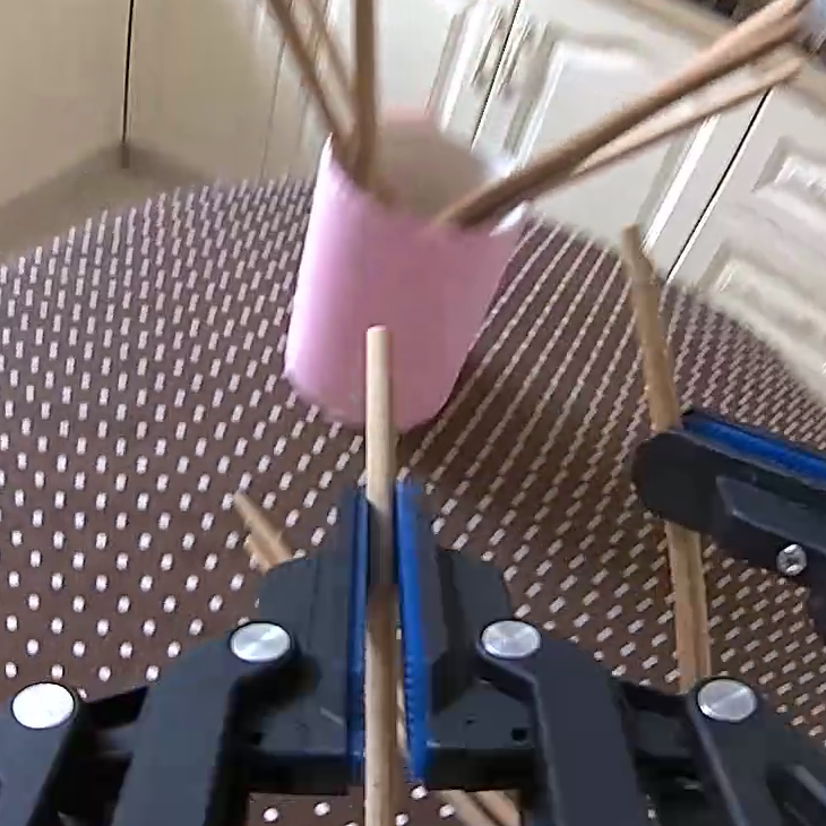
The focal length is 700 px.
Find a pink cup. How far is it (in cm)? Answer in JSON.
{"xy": [377, 263], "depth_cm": 24.8}
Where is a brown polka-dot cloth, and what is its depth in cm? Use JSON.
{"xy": [13, 513], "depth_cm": 23.8}
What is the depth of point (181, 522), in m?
0.26
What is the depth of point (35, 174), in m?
1.40
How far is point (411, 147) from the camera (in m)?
0.29
